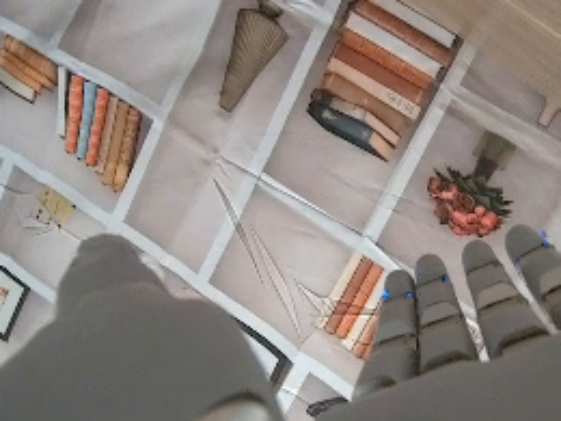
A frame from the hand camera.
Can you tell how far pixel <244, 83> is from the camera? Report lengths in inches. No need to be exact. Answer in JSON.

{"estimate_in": 26}

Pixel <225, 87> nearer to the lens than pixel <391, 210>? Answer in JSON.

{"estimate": false}

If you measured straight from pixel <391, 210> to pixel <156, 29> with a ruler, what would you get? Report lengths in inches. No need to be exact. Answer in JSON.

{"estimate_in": 16}

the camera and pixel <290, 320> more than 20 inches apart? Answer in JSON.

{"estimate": true}

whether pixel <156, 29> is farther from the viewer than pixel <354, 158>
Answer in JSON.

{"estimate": true}

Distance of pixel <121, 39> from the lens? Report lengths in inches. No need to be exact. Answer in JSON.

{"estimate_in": 29}

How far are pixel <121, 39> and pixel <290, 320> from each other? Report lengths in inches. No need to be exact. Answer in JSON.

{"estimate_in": 17}

